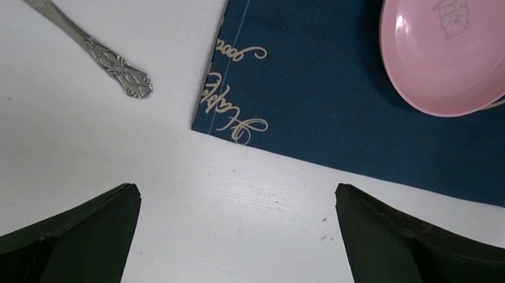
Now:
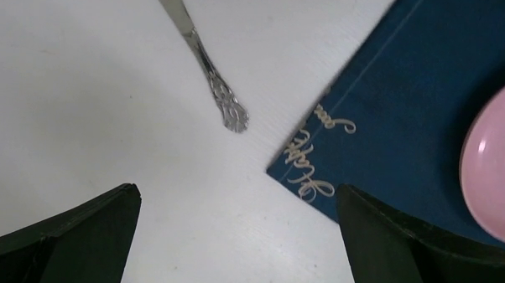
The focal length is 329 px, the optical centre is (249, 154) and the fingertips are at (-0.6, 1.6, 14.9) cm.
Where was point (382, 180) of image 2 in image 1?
[311, 96]
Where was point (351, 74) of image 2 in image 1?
out of view
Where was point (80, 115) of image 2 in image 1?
out of view
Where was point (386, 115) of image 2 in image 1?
[293, 27]
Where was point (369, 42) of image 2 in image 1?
out of view
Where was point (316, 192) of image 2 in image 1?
[250, 132]
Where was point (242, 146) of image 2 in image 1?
[156, 109]
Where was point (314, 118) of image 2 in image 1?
[219, 55]
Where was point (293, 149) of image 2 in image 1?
[209, 96]
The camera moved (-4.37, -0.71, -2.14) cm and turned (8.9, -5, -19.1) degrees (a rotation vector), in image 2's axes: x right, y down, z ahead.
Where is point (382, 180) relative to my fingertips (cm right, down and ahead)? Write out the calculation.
Same point in image 1: (311, 96)
Lens distortion: small
Without the rotation = (311, 96) rotated by (-8.9, 5, 19.1) degrees = (347, 175)
Shift in x = 347 - 382 = -35 px
Pixels from centre = 347 - 249 = 98 px
Depth = (focal length · move right - pixels from centre · move ahead) / shift = (329 · (-4.37) - 98 · (-2.14)) / (-35) = (-1437.73 - (-209.72)) / (-35) = -1228.01 / (-35) = 35.1 cm
Right of the camera = (x - centre x) · depth / focal length = (382 - 249) · 35.1 / 329 = 14.2 cm
Down from the camera = (y - centre y) · depth / focal length = (180 - 154) · 35.1 / 329 = 2.8 cm
Offset = (right, down, depth) - fingertips = (14.2, 2.8, 35.1) - (-0.6, 1.6, 14.9) = (14.8, 1.2, 20.2) cm
If I closed now, would that point be between the fingertips? no
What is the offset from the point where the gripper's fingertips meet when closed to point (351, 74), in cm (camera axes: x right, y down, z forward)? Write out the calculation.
Same point in image 1: out of view, so can't triangulate
Depth by eye ≈ 32.6 cm
Right of the camera = (x - centre x) · depth / focal length = (351 - 249) · 32.6 / 329 = 10.1 cm
Down from the camera = (y - centre y) · depth / focal length = (74 - 154) · 32.6 / 329 = -7.9 cm
Offset = (right, down, depth) - fingertips = (10.1, -7.9, 32.6) - (-0.6, 1.6, 14.9) = (10.7, -9.5, 17.7) cm
If I closed now, would that point be between the fingertips? no
